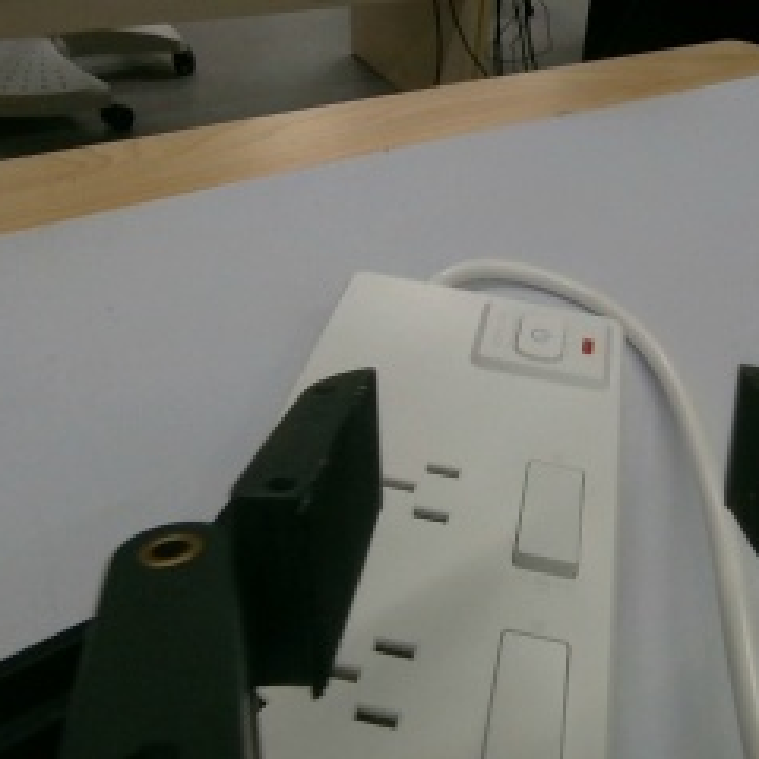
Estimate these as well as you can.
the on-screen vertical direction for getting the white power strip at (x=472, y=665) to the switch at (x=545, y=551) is up
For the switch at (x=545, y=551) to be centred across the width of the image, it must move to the left.
